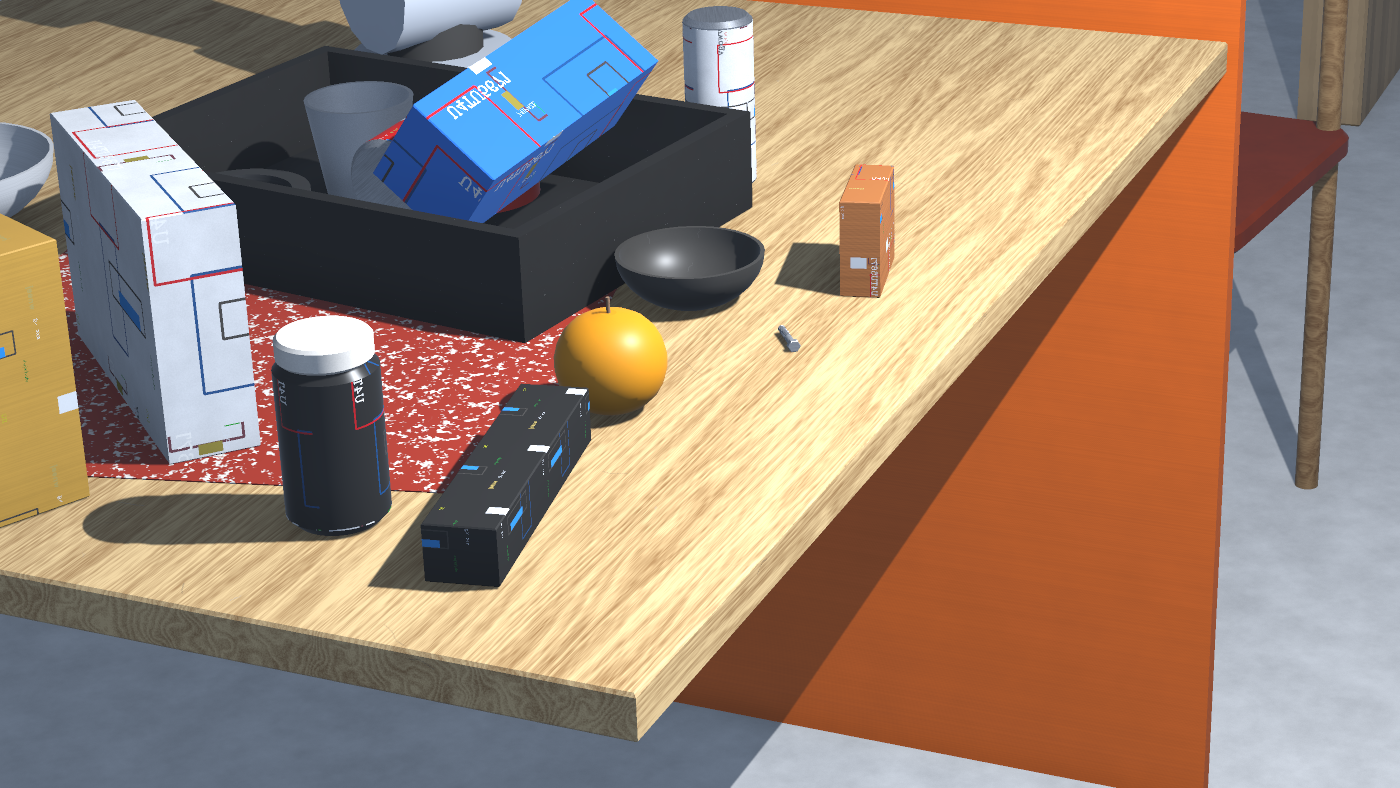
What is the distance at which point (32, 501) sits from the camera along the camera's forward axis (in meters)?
1.622

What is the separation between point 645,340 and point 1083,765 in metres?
1.225

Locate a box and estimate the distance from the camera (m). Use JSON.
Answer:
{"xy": [515, 114], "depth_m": 1.918}

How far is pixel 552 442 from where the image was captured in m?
1.613

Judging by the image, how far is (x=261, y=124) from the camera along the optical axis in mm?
2177

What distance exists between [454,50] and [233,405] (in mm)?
718

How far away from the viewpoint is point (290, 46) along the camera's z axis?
8.265 ft

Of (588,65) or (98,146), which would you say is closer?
(98,146)

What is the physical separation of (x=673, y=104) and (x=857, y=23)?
501 millimetres

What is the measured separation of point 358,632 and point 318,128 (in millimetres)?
686

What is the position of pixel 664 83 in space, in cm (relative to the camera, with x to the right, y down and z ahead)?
(-3.0, -26.7, 237.9)

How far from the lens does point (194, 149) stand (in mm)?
2114

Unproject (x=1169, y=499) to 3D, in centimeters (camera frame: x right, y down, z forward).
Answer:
(44.6, 10.0, 263.2)

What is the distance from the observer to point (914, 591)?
109.77 inches

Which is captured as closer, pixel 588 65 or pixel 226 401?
pixel 226 401

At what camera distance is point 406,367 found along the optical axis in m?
1.816

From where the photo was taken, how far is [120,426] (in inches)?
68.61

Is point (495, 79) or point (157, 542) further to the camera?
point (495, 79)
